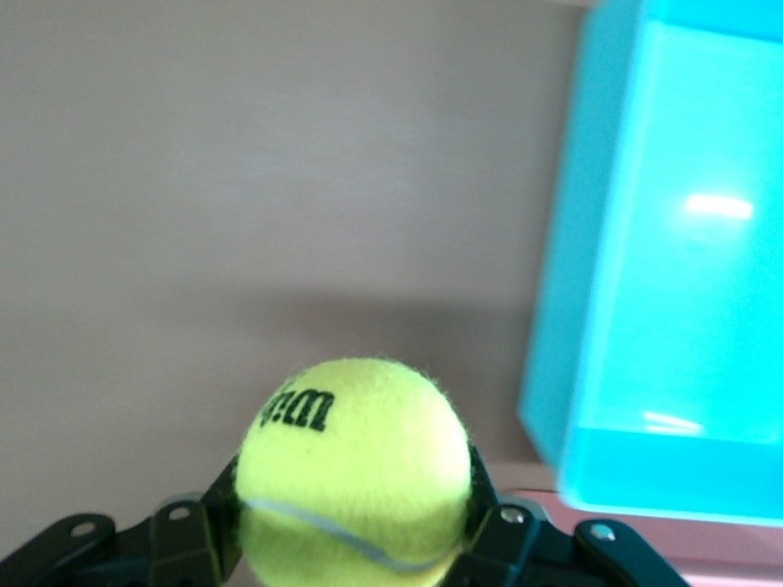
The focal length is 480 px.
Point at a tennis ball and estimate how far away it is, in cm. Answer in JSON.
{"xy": [355, 459], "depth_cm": 10.7}
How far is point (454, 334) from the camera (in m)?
0.347
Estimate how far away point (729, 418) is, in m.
0.373
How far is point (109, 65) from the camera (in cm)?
30.5
